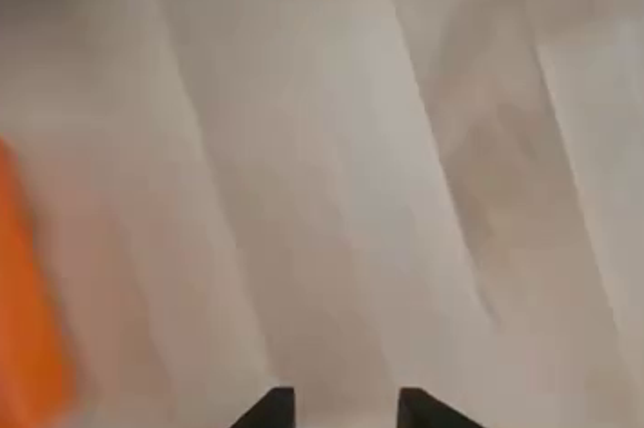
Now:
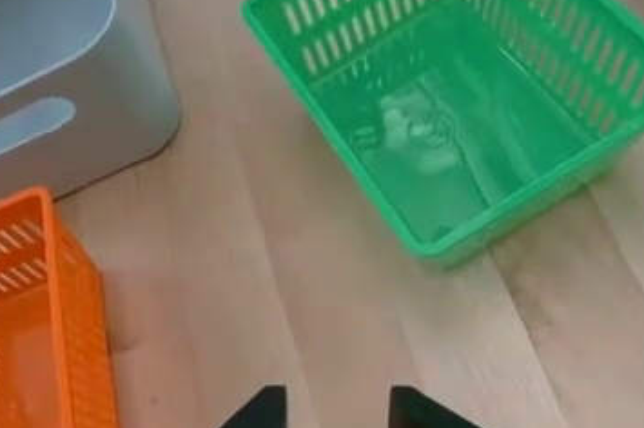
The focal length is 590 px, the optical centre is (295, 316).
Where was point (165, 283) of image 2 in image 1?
[86, 167]
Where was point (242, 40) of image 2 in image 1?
out of view
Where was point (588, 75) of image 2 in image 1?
out of view
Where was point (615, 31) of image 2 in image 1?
out of view
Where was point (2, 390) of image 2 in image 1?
out of view
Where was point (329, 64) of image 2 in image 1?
out of view
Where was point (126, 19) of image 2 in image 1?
out of view
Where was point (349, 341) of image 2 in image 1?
[288, 246]
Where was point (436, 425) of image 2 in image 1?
on the gripper
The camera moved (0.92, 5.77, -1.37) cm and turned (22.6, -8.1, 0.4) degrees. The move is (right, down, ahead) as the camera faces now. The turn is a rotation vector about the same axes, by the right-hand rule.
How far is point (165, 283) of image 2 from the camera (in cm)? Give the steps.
Same point in image 1: (86, 167)
Lens distortion: small
Without the rotation = (86, 167) rotated by (-22.6, 8.1, -0.4) degrees = (180, 406)
Parallax in y = 406 − 283 = 123 px
Pixels from centre = 406 − 316 = 90 px
Depth = (focal length × move down − pixels from centre × move ahead) / parallax = (590 × 5.77 − 90 × (-1.37)) / 123 = (3404.3 − (-123.3)) / 123 = 3527.6 / 123 = 28.7 cm
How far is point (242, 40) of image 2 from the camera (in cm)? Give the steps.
Same point in image 1: out of view, so can't triangulate
Estimated depth ≈ 32.7 cm
